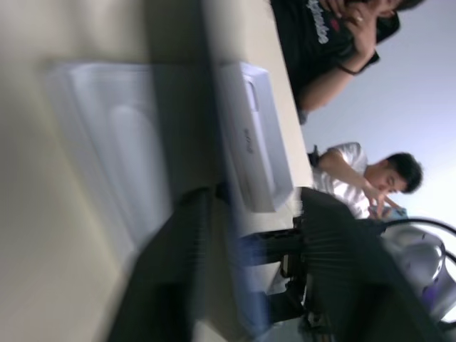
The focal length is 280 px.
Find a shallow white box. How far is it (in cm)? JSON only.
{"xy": [252, 132], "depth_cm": 31.1}
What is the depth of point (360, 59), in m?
0.860
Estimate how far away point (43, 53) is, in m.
0.129
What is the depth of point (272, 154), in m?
0.375
